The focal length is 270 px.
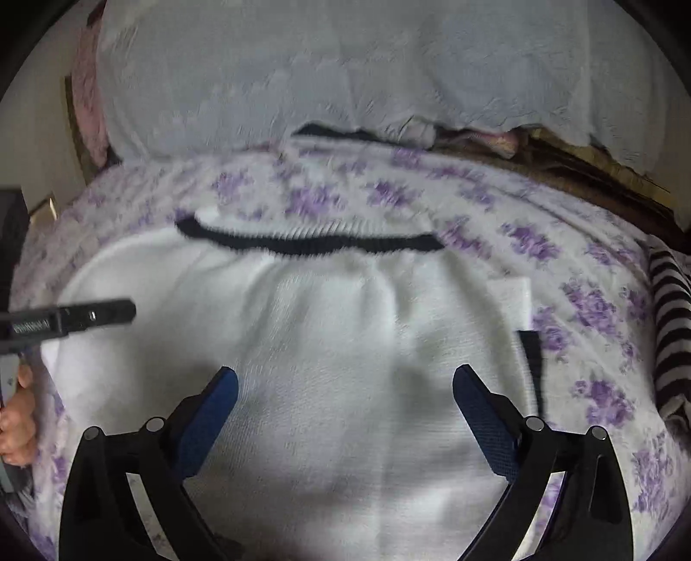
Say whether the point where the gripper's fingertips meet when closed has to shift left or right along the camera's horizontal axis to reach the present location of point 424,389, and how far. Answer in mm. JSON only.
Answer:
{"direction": "right", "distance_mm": 38}

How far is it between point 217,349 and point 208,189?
304 mm

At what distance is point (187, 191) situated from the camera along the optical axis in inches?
13.44

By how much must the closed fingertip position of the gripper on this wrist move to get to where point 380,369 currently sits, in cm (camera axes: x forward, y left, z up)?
(0.6, -1.6, -0.4)

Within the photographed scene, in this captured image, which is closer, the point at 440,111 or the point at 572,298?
the point at 572,298

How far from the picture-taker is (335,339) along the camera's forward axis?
0.150 meters

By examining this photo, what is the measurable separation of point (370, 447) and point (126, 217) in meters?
0.494

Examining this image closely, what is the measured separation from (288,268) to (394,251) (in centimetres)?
8.2

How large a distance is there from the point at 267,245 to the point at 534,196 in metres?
0.299

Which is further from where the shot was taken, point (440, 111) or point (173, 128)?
point (173, 128)

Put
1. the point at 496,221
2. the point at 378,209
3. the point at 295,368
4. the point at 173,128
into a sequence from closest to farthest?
the point at 295,368, the point at 496,221, the point at 378,209, the point at 173,128

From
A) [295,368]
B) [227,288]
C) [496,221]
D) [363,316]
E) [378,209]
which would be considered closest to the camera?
[295,368]

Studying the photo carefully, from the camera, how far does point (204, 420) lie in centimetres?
7.5

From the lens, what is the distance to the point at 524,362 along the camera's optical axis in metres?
0.117

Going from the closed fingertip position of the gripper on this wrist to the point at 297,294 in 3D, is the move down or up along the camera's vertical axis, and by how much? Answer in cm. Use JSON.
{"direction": "up", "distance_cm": 3.5}

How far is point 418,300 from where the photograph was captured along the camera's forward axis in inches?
6.62

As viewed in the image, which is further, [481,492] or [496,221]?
[496,221]

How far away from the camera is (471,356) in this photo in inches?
5.17

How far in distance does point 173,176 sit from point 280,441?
532mm

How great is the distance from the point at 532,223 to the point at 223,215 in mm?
360

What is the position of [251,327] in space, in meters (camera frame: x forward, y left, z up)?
(0.157, 0.059, -0.022)

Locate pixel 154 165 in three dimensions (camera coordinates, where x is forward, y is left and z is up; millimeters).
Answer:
(547, 550, 366)

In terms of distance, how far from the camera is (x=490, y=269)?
20.4cm

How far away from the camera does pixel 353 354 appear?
0.468ft

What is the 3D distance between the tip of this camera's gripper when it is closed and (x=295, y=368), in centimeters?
2.9

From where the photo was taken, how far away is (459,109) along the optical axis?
1.147ft

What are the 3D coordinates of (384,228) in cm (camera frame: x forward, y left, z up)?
(24.8, -3.6, 6.2)
